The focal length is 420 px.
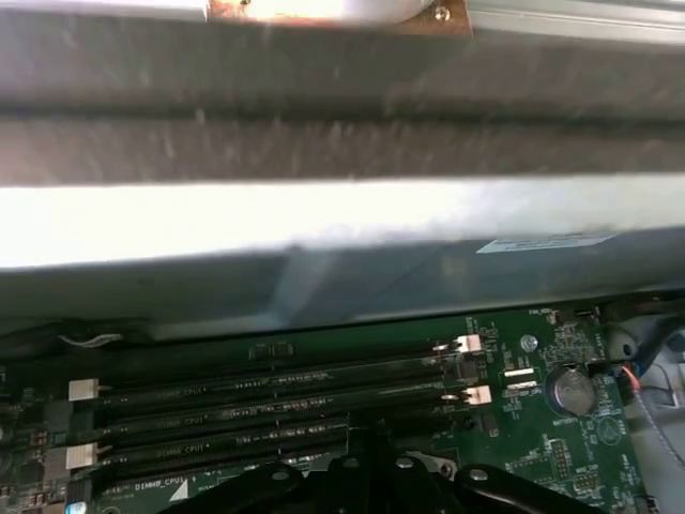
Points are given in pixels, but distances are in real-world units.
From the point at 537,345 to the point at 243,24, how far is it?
20.3cm

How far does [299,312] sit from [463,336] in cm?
7.7

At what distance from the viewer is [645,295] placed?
0.197 m

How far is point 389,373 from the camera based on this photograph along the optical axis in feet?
0.556

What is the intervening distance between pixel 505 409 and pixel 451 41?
18.4 centimetres

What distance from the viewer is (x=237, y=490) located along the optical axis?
0.299 feet

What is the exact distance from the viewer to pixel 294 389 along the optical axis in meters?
0.161

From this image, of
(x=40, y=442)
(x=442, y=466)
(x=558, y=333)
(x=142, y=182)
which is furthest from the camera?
(x=558, y=333)

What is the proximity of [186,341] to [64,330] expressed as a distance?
0.042 m

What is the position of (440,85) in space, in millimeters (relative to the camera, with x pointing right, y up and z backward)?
(8, 14, -34)

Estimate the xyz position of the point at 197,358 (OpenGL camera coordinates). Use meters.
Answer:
(-0.056, -0.037, -0.164)

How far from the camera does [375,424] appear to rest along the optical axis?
16.2cm

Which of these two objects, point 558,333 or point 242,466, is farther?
point 558,333

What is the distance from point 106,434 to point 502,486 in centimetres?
12.4

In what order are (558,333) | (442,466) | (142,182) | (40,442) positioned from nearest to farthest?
(142,182) < (40,442) < (442,466) < (558,333)

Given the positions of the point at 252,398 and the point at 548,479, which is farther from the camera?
the point at 548,479

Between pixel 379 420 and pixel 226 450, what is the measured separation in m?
0.058

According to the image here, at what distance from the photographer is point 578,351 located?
7.98 inches

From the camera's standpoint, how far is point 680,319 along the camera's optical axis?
0.235 meters

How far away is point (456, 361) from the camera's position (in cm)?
17.9

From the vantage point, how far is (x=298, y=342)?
16.7cm

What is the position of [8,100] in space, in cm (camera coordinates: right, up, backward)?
(-2.2, 1.0, -2.7)
